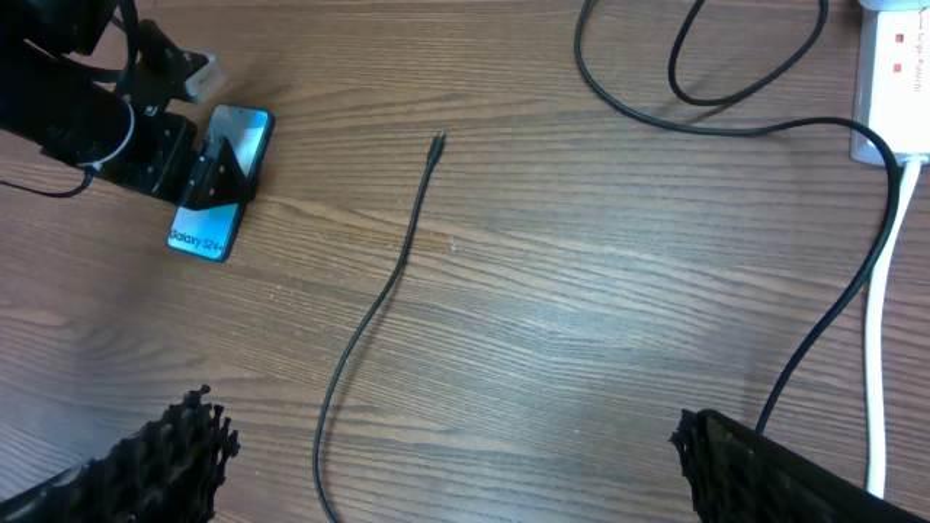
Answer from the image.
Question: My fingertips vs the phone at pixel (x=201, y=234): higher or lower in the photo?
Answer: Lower

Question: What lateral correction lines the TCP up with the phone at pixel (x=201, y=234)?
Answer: Left 26 centimetres

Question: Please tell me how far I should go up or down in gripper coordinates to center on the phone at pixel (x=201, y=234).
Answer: Down 10 centimetres

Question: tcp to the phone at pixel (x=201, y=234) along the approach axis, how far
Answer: 35 centimetres

